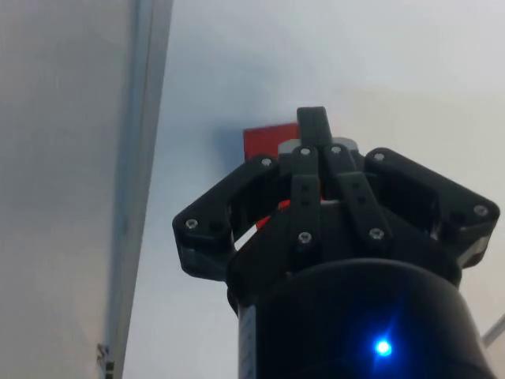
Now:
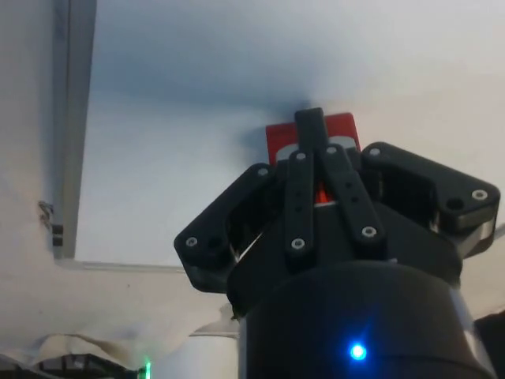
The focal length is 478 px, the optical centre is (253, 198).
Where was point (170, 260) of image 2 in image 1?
out of view
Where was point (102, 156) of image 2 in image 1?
[145, 305]
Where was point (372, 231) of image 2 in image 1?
moved
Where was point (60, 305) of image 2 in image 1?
out of view
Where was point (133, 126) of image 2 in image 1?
[166, 283]
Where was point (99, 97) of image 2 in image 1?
[145, 265]
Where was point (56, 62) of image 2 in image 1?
[121, 246]
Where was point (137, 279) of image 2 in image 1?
out of view
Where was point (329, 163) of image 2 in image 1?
moved
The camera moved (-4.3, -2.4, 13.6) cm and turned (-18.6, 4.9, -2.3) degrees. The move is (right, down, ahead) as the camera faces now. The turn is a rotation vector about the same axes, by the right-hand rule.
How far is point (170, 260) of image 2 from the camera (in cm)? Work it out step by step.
Same point in image 1: out of view, so can't triangulate
Depth ≈ 45.4 cm
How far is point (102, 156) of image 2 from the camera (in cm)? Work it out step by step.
Same point in image 1: (145, 305)
Lens distortion: small
With the camera's turn undone = (145, 305) rotated by (18.6, -4.9, 2.3) degrees = (102, 143)
Parallax in y = 143 - 156 = -13 px
Pixels from centre = 143 - 198 = -55 px
Depth = (focal length * move down - pixels from centre * move ahead) / parallax = (478 * (-2.4) - (-55) * 13.6) / (-13) = (-1147.2 - (-748)) / (-13) = -399.2 / (-13) = 30.7 cm
